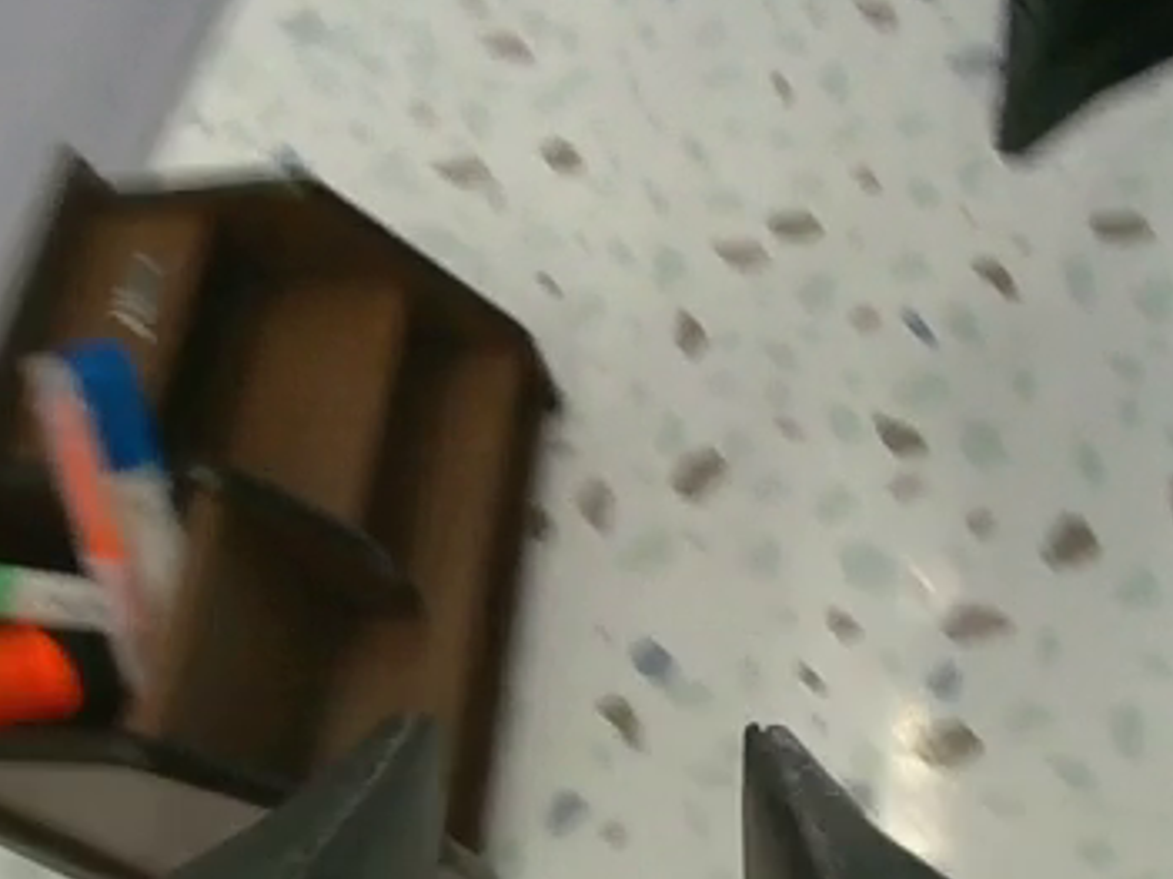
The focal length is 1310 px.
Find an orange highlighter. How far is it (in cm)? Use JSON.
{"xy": [61, 416], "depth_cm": 30.9}
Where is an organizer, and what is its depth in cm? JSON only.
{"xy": [352, 409], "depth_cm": 39.8}
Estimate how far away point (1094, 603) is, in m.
0.404
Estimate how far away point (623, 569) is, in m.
0.451
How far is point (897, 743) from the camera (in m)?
0.399
